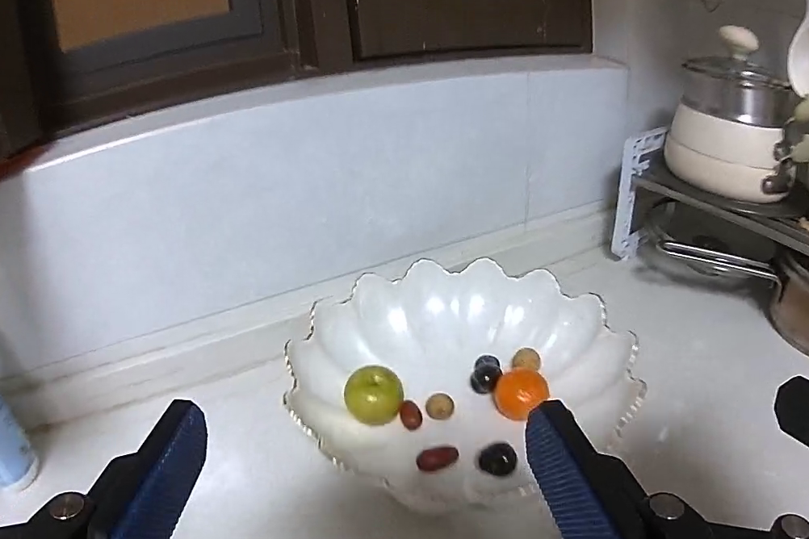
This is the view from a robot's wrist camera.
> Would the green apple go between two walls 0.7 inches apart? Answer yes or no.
no
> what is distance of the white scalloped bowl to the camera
around 18.9 inches
